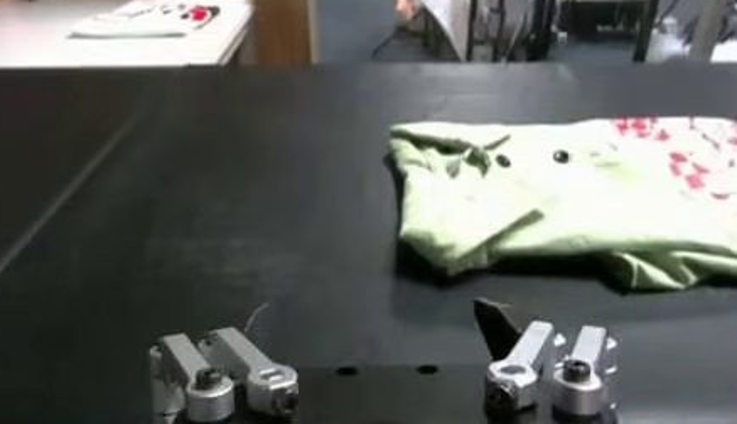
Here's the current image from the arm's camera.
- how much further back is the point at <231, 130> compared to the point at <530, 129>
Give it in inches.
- 3.0 inches.
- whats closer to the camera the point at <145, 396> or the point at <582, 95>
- The point at <145, 396>.
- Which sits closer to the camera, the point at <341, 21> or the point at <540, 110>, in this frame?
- The point at <540, 110>.
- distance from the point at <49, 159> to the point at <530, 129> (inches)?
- 17.3 inches.
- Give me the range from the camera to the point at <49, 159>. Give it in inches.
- 19.7 inches.
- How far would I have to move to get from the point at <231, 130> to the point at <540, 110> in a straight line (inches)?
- 13.2 inches.
